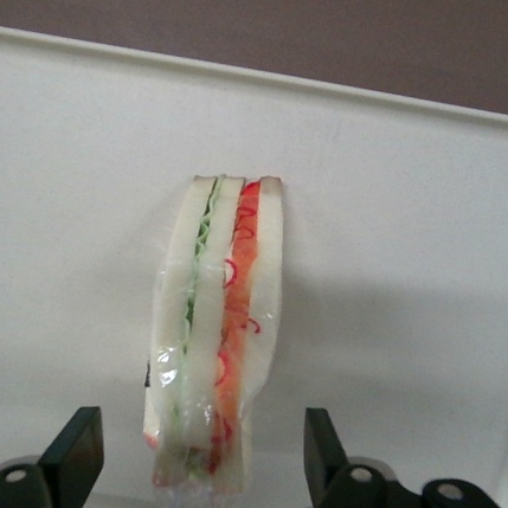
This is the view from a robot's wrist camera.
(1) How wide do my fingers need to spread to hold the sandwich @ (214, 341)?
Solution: 4.7 centimetres.
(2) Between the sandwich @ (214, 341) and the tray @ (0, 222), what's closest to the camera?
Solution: The sandwich.
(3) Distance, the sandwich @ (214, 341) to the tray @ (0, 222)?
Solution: 14.5 centimetres.
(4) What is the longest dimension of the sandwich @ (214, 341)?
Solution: 14.5 centimetres.
